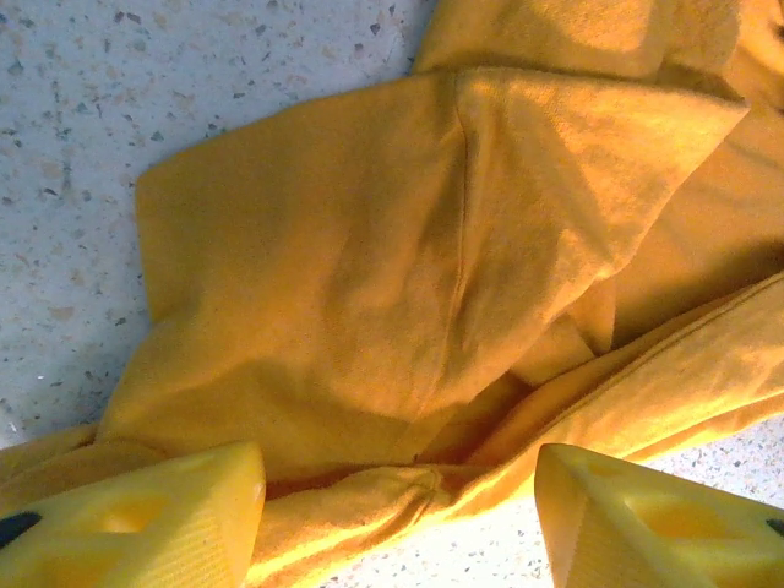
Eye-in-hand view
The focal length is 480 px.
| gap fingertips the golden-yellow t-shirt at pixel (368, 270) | 0.059 meters |
